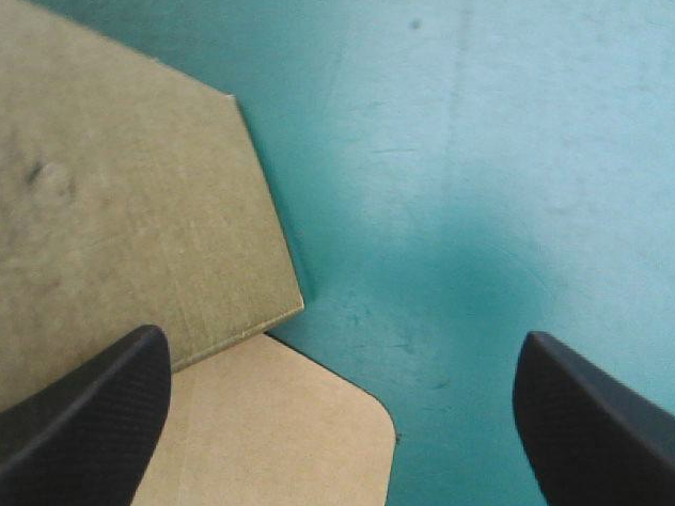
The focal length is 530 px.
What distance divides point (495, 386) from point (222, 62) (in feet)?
0.631

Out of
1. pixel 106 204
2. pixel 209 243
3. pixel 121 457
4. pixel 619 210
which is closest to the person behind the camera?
pixel 121 457

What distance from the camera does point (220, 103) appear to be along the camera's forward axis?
23.2 cm

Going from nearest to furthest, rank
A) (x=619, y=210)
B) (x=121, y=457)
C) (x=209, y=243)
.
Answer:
(x=121, y=457), (x=209, y=243), (x=619, y=210)

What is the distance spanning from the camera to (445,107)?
8.87 inches

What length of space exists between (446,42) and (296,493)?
8.46 inches

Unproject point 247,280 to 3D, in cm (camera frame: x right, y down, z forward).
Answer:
(-3.3, 1.0, 19.6)

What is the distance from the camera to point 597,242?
0.216 m

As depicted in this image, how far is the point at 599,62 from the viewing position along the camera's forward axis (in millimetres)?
210

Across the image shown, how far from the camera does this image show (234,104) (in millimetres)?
245

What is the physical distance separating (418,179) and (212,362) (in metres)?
0.132

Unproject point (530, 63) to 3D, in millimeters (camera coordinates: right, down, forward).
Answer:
(80, -78, 216)

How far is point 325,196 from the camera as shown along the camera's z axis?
0.792 ft

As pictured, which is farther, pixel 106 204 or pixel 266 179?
pixel 266 179

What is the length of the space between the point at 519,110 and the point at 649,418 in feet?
0.528

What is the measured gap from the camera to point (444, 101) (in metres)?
0.225

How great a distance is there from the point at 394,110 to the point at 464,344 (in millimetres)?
107

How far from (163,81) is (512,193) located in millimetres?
145

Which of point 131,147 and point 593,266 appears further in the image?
point 593,266

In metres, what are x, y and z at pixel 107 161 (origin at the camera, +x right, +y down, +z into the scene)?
(-0.063, -0.025, 0.145)

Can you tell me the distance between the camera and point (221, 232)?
0.189 metres

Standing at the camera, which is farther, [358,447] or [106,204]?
[358,447]

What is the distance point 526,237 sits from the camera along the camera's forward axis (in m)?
0.223
